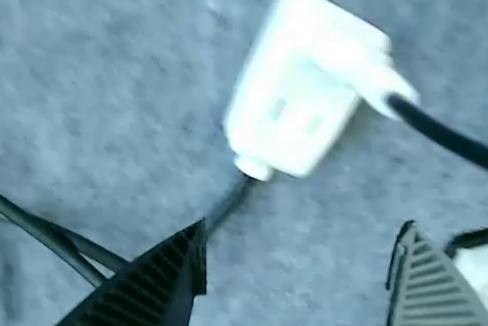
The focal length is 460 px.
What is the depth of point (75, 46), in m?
0.14
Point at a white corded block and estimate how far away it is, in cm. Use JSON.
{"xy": [318, 57], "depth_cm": 12.2}
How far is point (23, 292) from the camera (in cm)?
18.1
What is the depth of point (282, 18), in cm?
12.7
